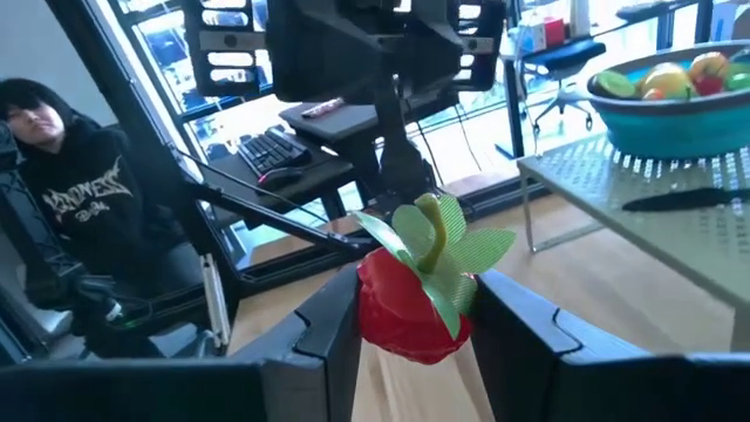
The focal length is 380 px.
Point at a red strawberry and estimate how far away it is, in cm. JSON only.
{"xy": [402, 326], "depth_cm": 8.8}
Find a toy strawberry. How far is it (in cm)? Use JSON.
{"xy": [417, 291], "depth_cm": 9.3}
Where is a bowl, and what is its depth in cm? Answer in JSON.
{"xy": [696, 128], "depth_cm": 36.4}
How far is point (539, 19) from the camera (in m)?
2.080
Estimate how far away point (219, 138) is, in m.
3.533
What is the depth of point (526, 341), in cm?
6.8
